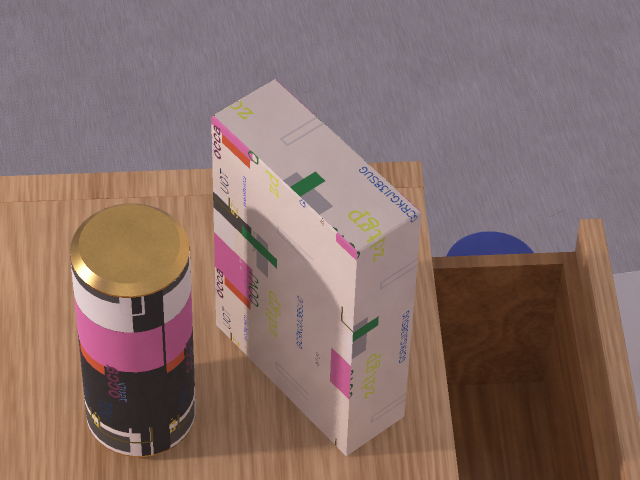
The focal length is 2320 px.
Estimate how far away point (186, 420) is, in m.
1.112
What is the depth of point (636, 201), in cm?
254.5
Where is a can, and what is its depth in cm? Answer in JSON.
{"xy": [135, 328], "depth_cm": 103.3}
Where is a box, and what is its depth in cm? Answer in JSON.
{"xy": [313, 264], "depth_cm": 103.9}
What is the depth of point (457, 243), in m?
1.503
